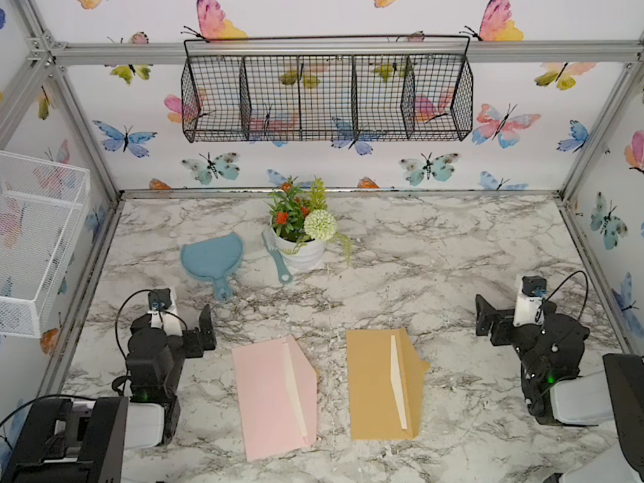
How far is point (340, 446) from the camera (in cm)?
84.8
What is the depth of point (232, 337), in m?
0.980
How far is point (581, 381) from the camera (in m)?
0.637
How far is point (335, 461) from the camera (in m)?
0.829
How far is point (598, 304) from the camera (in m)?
1.031
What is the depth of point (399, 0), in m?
0.904
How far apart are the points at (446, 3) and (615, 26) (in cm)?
34.4
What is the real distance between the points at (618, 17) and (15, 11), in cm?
113.5
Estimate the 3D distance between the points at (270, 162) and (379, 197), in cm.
29.6
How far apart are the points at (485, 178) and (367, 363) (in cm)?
60.5
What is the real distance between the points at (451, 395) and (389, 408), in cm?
12.4
